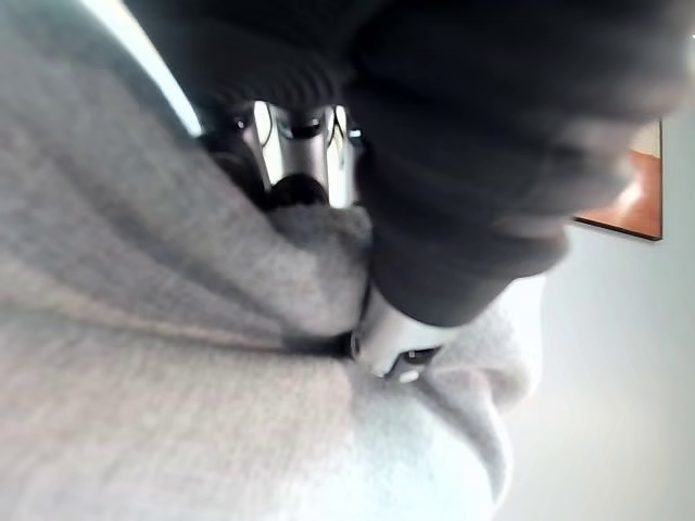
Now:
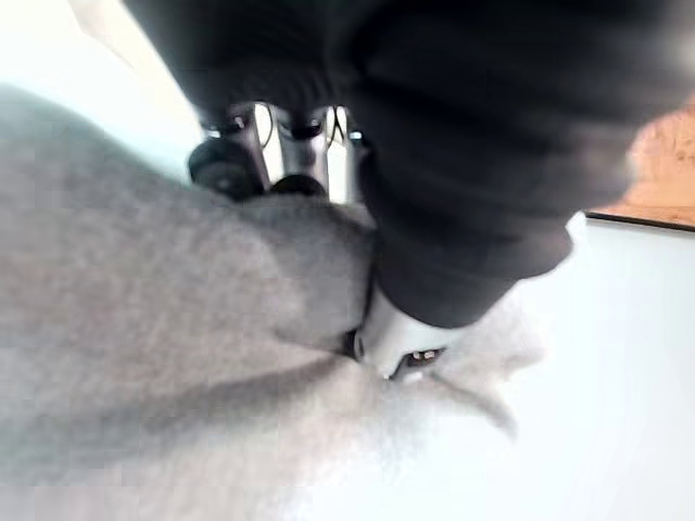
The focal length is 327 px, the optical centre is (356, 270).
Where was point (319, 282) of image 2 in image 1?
hidden
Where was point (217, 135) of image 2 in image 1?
on the gripper
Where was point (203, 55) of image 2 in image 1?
on the gripper
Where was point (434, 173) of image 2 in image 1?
on the gripper
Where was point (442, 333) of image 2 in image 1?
on the gripper
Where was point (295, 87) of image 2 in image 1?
on the gripper
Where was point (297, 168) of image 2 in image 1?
on the gripper
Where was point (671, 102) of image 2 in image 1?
on the gripper
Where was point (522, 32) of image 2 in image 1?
on the gripper
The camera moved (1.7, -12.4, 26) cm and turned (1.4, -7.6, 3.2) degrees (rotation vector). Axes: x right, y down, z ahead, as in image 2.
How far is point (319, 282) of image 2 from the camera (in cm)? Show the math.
Match in image 1: hidden, so can't triangulate
Depth by eye: about 10.9 cm
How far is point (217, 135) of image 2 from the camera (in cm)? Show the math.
Match in image 1: it moves with the camera, so can't triangulate
Depth by eye: about 10.5 cm
